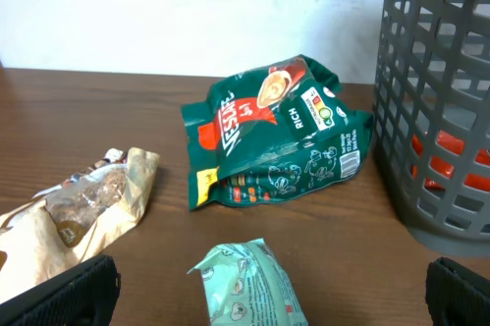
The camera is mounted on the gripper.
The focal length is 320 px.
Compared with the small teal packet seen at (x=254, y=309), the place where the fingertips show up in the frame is higher.
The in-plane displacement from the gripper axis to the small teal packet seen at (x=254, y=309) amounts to 1.0 cm to the left and 10.1 cm down.
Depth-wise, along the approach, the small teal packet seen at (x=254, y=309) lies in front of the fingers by 6.9 cm.
